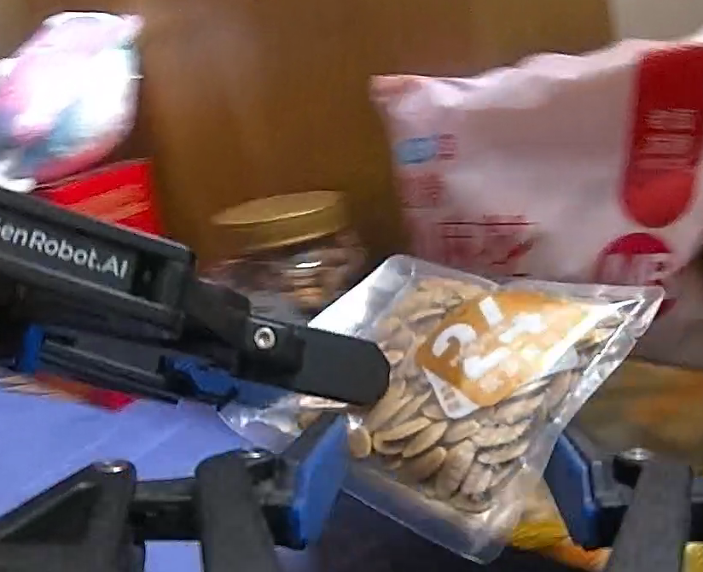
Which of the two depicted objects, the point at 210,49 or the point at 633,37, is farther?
the point at 210,49

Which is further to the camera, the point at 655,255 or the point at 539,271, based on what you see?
the point at 539,271

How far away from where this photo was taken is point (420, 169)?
367 mm

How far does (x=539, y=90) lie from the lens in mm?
309

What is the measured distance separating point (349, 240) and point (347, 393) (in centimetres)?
27.6

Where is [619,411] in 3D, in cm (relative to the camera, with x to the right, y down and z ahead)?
(10.6, 5.1, 23.5)

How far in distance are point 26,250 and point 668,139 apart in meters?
0.278

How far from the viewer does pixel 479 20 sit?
0.366 meters

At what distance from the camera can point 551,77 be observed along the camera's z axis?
307 millimetres

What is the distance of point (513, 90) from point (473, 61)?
0.068 m

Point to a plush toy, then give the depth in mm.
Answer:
[58,103], 459 mm

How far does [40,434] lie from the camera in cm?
47.5

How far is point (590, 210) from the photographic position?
0.298 meters

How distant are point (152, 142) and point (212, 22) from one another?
5.43 inches

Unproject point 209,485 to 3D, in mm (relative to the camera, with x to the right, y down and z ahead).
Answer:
(-21, 28, 87)

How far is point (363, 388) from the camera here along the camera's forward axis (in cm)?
17.0

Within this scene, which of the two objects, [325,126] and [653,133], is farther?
[325,126]

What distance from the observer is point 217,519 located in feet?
0.254
